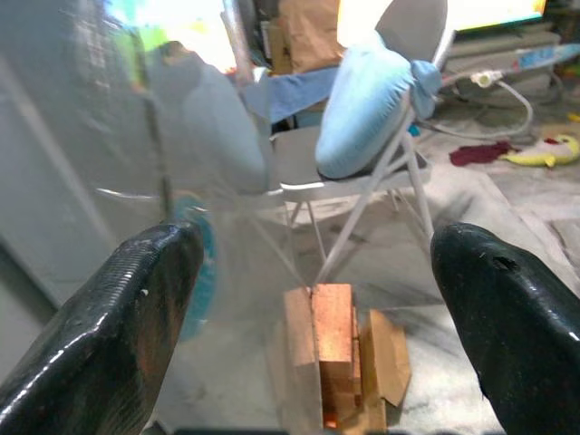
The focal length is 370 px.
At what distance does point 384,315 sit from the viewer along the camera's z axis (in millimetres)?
1000

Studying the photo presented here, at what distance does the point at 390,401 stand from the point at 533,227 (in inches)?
31.41

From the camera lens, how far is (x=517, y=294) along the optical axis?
67 mm

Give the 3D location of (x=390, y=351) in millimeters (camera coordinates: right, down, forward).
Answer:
(233, 326, 878)

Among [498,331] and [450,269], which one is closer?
[498,331]

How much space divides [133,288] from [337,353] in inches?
28.93

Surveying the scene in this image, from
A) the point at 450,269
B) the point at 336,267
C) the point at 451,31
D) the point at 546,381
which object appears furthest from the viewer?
the point at 336,267

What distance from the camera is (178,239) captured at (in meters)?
0.085

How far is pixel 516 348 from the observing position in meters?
0.067

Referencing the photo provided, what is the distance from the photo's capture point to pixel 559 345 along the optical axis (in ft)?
0.191

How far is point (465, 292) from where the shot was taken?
0.085 metres

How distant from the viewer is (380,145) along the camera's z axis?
752 millimetres

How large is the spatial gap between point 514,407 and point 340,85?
0.980m

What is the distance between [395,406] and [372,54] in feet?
2.516

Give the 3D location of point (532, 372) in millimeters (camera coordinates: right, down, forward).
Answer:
(42, 27, 63)

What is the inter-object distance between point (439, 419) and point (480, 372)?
849 mm

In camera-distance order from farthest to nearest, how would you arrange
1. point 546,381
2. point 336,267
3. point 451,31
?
point 336,267, point 451,31, point 546,381

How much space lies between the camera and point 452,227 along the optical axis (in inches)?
3.78

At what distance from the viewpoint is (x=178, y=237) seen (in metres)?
0.085

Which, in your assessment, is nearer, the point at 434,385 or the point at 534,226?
the point at 434,385

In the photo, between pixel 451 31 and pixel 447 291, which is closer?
pixel 447 291

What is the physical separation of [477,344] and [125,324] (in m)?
0.071

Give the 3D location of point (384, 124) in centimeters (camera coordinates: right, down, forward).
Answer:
(18.1, -17.8, 72.2)
